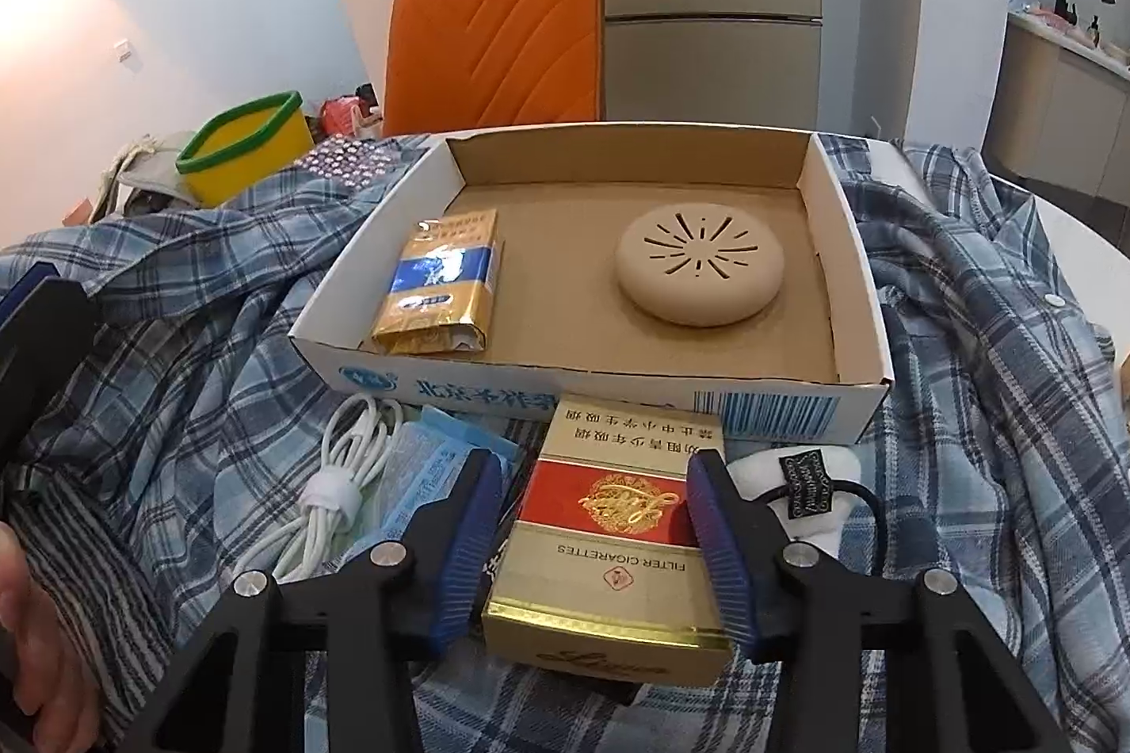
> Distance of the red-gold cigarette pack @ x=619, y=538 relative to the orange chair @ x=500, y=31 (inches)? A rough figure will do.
19 in
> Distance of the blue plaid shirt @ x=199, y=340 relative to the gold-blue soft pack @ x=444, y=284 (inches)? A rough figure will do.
7 in
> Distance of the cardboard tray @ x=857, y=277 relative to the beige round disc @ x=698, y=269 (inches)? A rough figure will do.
3 in
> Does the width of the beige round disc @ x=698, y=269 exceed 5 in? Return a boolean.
False
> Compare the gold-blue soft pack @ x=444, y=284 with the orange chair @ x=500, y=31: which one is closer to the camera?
The gold-blue soft pack
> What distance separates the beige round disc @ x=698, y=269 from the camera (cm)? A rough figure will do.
22 cm
